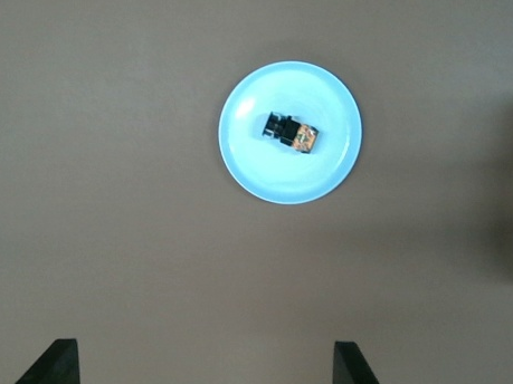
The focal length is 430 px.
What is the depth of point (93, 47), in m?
0.60
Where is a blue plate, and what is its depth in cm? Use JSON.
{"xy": [281, 174], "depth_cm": 59.0}
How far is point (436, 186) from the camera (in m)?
0.57
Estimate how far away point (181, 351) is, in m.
0.66
